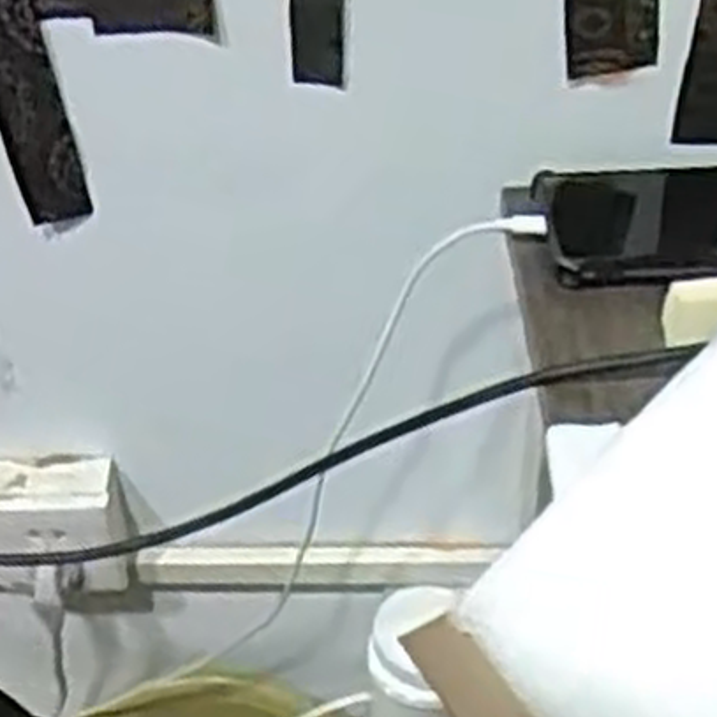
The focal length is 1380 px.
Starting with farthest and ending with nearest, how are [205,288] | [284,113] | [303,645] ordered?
[303,645]
[205,288]
[284,113]

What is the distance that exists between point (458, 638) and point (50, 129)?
0.37 meters

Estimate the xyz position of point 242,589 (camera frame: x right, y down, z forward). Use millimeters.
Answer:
(-83, 163, 990)

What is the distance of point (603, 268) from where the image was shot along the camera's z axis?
2.187 ft

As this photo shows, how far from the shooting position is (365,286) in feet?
2.59

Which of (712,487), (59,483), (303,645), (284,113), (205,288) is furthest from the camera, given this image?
(303,645)

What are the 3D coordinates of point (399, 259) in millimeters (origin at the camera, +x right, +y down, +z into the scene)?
(22, -55, 775)

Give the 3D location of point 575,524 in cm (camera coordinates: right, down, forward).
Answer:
(7.9, 6.0, 52.9)

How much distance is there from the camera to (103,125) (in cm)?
73.7

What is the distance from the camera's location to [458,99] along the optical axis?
0.72m

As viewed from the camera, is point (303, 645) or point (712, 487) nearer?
point (712, 487)

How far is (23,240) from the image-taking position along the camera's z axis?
781 mm

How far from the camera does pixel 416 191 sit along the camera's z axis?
749mm

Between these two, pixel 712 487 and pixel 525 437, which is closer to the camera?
pixel 712 487

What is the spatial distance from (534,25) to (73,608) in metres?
0.55

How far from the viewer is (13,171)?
74.3 centimetres

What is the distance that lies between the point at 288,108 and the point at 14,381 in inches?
10.50

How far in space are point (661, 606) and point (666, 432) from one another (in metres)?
0.06

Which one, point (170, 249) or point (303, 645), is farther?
point (303, 645)

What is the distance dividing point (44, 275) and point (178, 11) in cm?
19.6

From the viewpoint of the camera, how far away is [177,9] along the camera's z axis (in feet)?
2.26

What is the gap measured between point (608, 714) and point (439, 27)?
35.5 cm

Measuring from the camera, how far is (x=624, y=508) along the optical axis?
1.712ft
